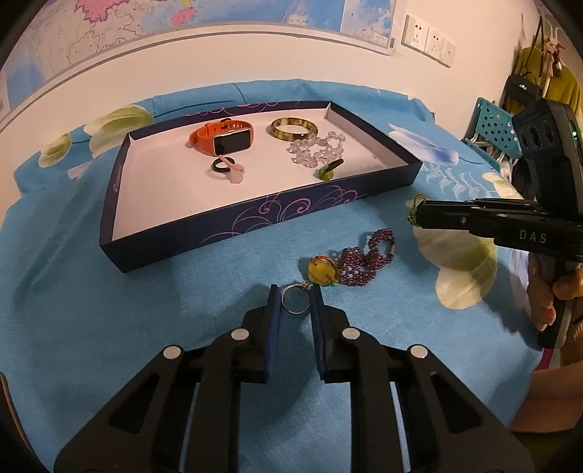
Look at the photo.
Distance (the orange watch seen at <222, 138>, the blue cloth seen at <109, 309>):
19 cm
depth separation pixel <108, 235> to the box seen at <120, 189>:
5 cm
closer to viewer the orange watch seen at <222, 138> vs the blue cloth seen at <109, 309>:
The blue cloth
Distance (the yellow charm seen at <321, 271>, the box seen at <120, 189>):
19 cm
